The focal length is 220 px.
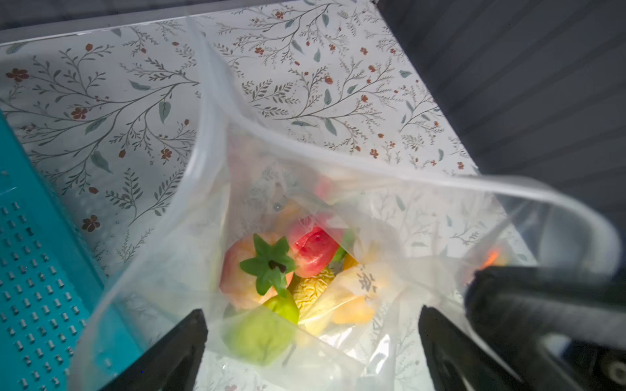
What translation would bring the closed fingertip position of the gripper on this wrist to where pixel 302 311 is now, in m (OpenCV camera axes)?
(-0.010, 0.059, 0.128)

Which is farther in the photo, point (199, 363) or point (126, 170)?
point (126, 170)

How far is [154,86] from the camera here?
30.6cm

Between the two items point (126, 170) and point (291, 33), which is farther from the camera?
point (291, 33)

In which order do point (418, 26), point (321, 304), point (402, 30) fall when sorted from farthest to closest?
point (402, 30) → point (418, 26) → point (321, 304)

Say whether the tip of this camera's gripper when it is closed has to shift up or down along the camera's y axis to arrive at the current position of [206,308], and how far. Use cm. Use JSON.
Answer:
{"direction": "down", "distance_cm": 4.4}

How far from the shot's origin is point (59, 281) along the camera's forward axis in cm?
22.6

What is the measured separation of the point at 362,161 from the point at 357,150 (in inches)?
0.84

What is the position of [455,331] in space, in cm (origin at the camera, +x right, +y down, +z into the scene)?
(4.9, 4.4, 7.6)

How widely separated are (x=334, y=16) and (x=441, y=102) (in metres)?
0.31

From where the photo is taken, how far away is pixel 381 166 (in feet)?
1.26

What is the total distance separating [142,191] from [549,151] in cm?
66.4

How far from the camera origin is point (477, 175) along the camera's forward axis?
45.0 centimetres

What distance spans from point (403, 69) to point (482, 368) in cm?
52.1

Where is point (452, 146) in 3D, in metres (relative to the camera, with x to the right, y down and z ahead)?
(0.285, -0.095, 0.451)

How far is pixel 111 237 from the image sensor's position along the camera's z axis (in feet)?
0.82

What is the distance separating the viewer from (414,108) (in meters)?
0.45

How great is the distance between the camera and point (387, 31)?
0.48 m

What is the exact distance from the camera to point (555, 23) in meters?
0.34

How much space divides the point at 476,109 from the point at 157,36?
23.88 inches

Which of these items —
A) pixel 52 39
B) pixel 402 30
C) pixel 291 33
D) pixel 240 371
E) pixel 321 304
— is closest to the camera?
pixel 321 304

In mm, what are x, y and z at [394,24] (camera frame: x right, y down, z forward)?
(201, -399, 546)

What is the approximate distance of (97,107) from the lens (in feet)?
0.91

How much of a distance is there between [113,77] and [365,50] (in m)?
0.43

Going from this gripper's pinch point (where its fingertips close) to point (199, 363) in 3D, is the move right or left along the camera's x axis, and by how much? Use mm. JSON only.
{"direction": "left", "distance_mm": 45}

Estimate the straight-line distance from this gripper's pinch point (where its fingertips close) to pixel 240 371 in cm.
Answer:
22.8

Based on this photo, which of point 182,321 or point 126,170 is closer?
point 182,321
